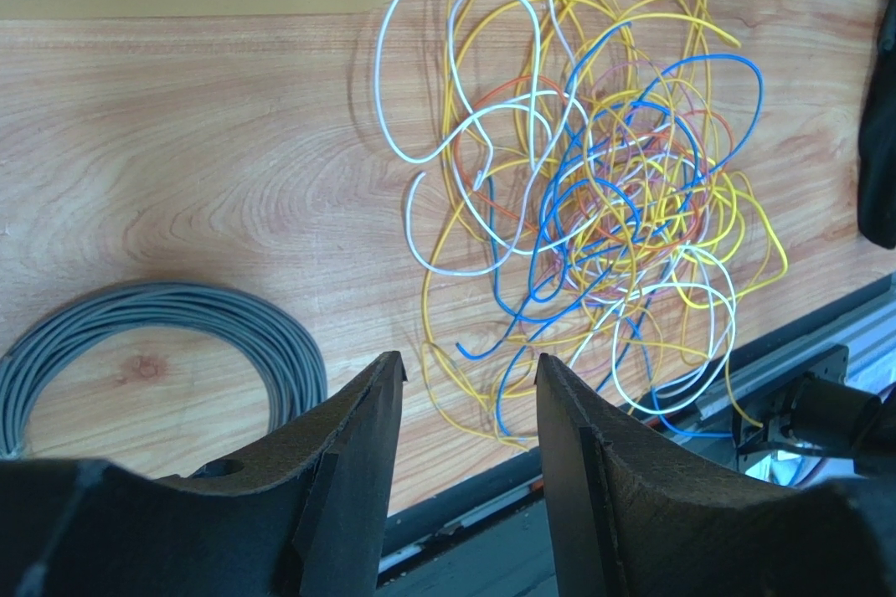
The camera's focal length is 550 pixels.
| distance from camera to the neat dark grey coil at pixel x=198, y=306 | 205 millimetres |
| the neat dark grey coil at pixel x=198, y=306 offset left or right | 103 millimetres left |
